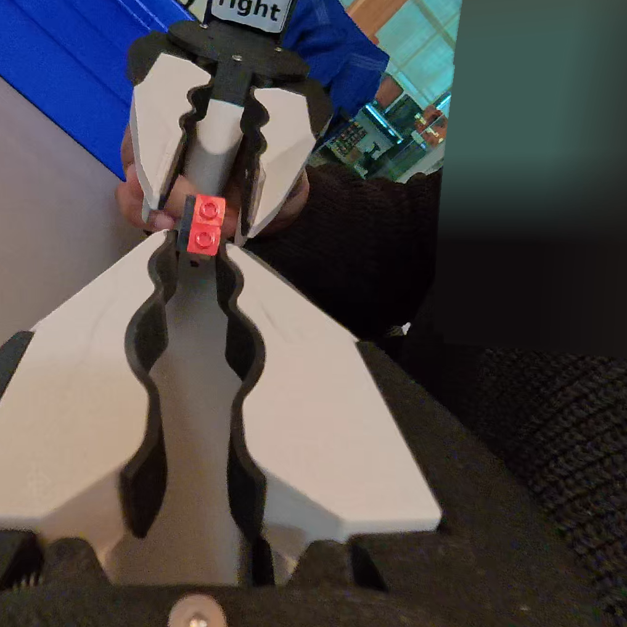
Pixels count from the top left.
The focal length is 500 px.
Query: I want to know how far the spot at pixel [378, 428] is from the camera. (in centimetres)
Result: 8.1 cm.
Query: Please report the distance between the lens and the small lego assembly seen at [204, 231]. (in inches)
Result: 5.2 in.
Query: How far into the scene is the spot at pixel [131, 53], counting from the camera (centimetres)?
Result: 19.7 cm.
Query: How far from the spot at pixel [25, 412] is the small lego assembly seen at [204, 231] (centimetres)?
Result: 7.2 cm.
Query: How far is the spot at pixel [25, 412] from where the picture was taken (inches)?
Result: 2.8 in.
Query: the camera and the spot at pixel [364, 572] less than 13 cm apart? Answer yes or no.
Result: Yes.
